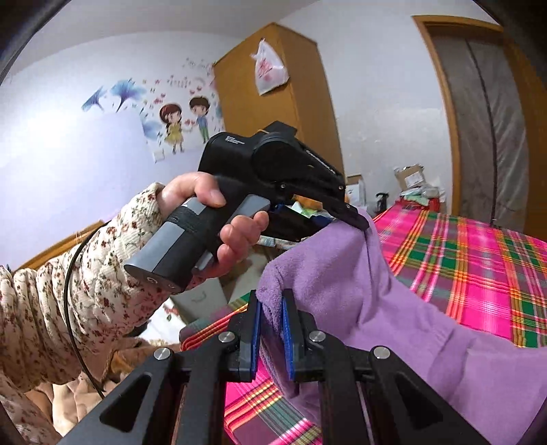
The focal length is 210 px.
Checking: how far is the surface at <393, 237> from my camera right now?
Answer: It's about 442 millimeters away.
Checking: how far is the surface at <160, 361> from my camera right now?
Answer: It's about 62 millimeters away.
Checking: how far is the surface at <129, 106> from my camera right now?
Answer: It's about 1043 millimeters away.
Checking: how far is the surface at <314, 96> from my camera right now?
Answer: It's about 1256 millimeters away.
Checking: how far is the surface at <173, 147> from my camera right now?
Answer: It's about 1395 millimeters away.
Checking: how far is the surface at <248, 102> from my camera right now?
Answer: It's about 1348 millimeters away.
